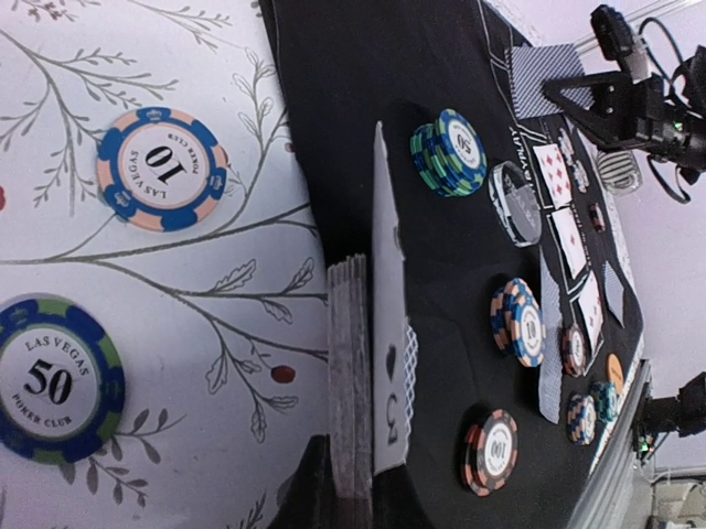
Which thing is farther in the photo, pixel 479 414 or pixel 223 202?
pixel 479 414

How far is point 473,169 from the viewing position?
0.174 meters

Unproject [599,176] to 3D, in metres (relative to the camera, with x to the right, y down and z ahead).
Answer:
(0.455, -0.151, 0.571)

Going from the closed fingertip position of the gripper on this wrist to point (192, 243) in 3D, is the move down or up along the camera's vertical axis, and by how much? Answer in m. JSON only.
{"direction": "up", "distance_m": 0.057}

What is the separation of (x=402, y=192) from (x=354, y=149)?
0.030 m

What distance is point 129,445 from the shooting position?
0.075 meters

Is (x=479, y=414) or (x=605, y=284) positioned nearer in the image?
(x=479, y=414)

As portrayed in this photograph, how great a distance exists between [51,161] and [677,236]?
2.992 feet

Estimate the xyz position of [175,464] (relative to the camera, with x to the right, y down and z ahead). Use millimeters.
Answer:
(-45, 53, 81)

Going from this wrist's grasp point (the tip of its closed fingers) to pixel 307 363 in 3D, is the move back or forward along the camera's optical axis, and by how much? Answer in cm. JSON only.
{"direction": "forward", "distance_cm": 2.1}

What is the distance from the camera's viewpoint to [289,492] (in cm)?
6.5

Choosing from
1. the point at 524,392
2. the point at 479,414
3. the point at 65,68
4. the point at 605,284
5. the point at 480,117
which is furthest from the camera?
the point at 605,284

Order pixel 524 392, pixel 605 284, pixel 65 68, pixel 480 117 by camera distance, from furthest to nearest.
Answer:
pixel 605 284, pixel 480 117, pixel 524 392, pixel 65 68

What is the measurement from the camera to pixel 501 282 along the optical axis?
0.668ft

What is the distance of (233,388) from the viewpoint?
97 mm

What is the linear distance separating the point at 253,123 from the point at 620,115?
0.311 m

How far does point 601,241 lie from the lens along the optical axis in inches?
17.02

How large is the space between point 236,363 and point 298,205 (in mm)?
57

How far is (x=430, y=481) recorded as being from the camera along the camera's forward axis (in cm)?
13.3

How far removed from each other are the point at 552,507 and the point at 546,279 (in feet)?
0.533

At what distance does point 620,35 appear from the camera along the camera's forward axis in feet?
0.819

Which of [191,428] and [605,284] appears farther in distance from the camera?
[605,284]

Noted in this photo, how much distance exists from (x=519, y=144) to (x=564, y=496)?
0.281 m

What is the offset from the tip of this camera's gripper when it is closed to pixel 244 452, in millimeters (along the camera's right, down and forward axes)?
(-30, 3, 0)

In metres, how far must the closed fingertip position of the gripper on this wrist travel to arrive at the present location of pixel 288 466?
0.023

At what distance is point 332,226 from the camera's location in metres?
0.133

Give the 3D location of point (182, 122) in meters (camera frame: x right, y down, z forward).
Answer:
(-0.052, -0.043, 0.104)
